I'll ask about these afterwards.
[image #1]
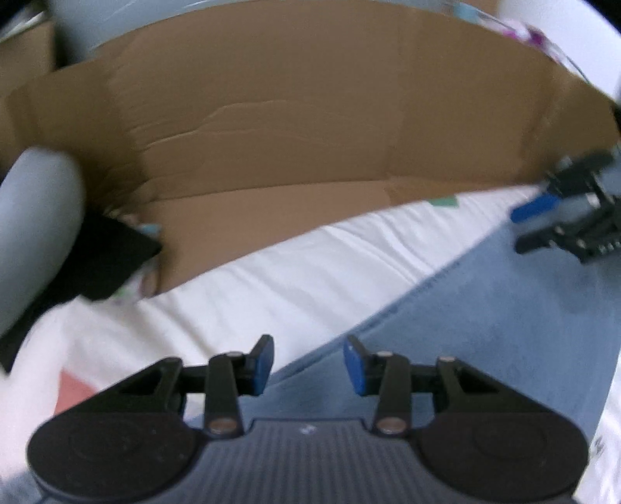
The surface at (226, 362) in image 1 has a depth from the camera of 8.9 cm.
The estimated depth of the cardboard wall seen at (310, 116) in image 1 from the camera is 26.5 cm.
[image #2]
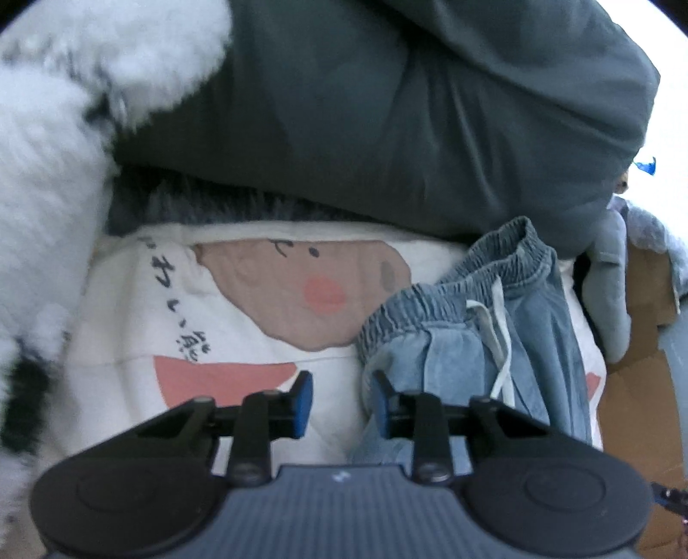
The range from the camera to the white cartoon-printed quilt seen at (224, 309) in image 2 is 20.3 cm.
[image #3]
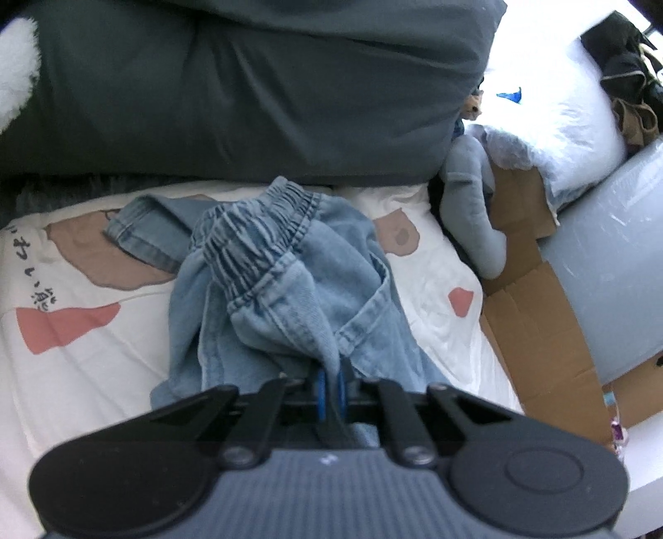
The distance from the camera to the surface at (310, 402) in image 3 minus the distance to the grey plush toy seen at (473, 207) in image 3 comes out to -43.7 cm.
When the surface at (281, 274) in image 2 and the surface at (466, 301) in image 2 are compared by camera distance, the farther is the surface at (466, 301) in image 2.
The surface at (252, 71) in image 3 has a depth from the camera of 25.6 cm.
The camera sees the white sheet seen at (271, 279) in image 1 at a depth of 21.4 cm.
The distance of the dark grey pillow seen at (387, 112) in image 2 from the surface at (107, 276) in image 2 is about 23.9 cm.
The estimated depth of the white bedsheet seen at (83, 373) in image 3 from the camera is 16.2 cm.
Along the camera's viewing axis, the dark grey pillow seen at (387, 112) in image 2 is 22.9 cm out.
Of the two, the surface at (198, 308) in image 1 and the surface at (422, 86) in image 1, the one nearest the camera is the surface at (198, 308) in image 1.
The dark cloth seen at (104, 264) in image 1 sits 21.4 cm from the camera.
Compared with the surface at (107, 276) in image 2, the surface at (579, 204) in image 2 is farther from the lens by 22.2 cm.
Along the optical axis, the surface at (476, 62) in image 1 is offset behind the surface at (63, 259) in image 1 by 2.8 cm.
